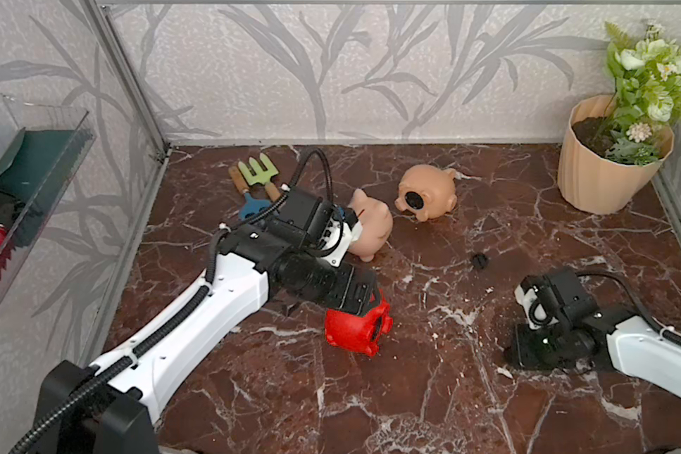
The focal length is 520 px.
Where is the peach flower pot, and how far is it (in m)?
(587, 178), 0.995 m
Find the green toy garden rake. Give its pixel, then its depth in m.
(267, 172), 1.158 m
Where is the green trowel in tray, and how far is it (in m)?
(29, 172), 0.757 m
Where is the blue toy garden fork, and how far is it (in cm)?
(258, 210), 108.9 cm
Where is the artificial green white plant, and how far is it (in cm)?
(658, 88), 88.8 cm
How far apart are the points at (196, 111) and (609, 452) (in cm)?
106.0
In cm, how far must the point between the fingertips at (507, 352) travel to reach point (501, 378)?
4.3
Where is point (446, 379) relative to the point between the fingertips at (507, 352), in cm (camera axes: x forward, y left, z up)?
-1.7, 10.6, -4.0
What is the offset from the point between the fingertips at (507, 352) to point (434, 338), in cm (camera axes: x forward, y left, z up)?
3.3, 12.2, 1.6
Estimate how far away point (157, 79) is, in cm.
112.3
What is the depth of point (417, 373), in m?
0.89
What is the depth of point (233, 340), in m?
0.92
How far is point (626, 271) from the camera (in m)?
1.01
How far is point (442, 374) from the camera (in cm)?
88.2
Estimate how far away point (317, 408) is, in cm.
85.0
